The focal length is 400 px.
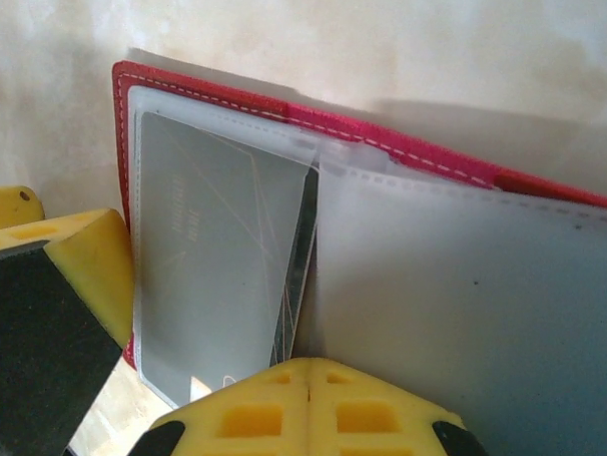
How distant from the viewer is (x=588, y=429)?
61 mm

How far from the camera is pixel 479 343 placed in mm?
67

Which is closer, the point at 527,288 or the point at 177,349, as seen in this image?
the point at 527,288

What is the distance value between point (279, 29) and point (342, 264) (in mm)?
49

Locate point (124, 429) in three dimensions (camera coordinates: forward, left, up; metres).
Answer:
(0.178, 0.081, -0.091)

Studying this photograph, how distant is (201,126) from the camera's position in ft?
0.300

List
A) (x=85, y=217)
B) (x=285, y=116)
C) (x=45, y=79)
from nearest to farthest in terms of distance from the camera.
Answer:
1. (x=285, y=116)
2. (x=85, y=217)
3. (x=45, y=79)

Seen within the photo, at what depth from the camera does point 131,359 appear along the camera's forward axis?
0.495ft

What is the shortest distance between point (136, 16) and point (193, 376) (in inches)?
4.02

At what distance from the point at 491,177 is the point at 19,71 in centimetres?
17.1

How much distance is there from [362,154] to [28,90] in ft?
0.473

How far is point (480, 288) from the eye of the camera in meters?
0.064

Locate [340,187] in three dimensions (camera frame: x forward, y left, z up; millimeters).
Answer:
(74, -7, 8)

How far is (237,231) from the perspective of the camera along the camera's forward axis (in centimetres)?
9.3

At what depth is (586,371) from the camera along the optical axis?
0.058 metres

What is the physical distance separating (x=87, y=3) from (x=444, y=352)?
0.132m

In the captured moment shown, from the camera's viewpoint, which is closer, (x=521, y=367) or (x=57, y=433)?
(x=521, y=367)

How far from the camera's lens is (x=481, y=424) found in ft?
0.231

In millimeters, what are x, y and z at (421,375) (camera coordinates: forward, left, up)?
(75, -23, -28)

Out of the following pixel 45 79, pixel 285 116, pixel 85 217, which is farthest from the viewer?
pixel 45 79

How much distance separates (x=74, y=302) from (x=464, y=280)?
0.088 meters

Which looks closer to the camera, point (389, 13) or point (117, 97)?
point (389, 13)

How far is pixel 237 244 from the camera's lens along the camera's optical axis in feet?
0.309
